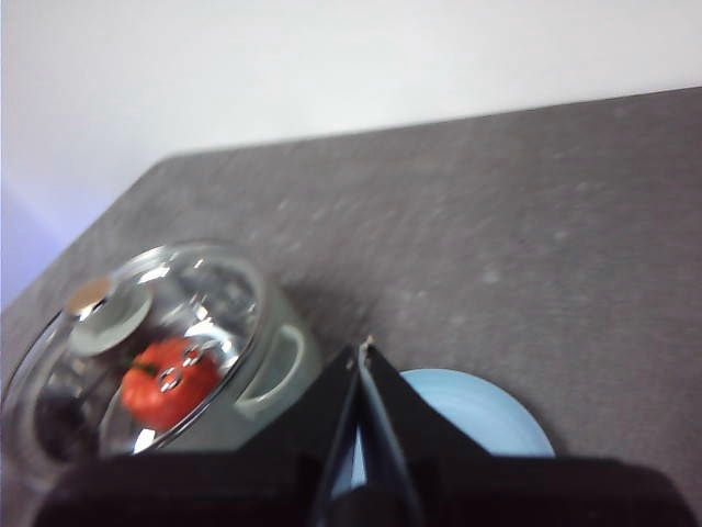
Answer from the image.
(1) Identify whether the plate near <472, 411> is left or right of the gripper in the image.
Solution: right
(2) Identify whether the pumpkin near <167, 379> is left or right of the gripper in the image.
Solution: left
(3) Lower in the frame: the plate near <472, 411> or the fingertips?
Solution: the plate near <472, 411>
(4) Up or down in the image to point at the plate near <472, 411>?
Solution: down
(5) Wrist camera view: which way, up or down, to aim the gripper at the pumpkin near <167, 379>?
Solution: down
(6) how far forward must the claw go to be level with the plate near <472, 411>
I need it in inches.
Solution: 8.6
